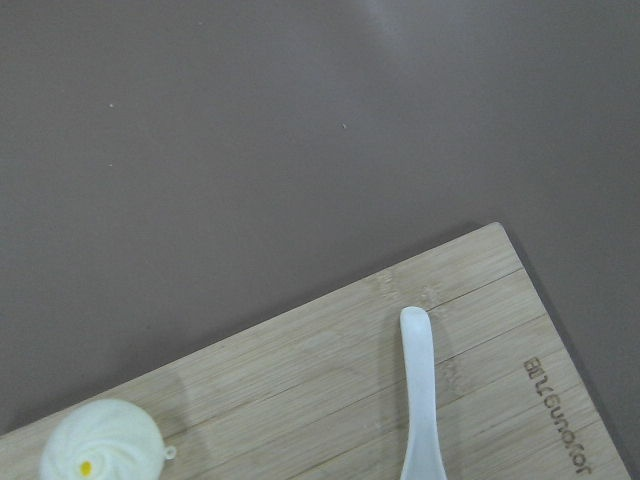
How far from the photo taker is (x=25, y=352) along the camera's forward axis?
28.2 cm

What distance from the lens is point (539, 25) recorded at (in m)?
0.348

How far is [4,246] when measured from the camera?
296 mm

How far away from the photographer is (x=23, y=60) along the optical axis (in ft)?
1.063

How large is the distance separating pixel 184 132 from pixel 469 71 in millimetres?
208

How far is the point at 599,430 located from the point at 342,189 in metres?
0.214

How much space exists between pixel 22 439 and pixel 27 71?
0.241 m

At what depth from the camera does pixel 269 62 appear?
1.089 feet

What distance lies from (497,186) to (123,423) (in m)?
0.271

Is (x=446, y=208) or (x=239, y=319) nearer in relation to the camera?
(x=239, y=319)

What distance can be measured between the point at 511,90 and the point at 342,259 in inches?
6.91

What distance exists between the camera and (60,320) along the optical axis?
0.288 metres

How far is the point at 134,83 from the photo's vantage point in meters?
0.324

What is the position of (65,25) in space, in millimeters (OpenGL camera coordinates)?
(-182, 156, -331)

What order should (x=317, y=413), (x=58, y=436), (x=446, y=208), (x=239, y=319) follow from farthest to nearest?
(x=446, y=208) > (x=239, y=319) > (x=317, y=413) > (x=58, y=436)

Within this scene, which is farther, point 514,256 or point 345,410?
point 514,256

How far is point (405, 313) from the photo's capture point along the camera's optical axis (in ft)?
0.911

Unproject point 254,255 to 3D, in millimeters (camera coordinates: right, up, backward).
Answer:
(-43, -8, -303)

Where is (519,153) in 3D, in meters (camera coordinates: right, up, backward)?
(0.139, 0.063, -0.326)

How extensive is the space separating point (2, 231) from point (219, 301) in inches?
5.80

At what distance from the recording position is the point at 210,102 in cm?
32.4

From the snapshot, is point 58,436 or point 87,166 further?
point 87,166

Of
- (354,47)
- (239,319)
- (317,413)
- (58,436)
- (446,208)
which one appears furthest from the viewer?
(354,47)
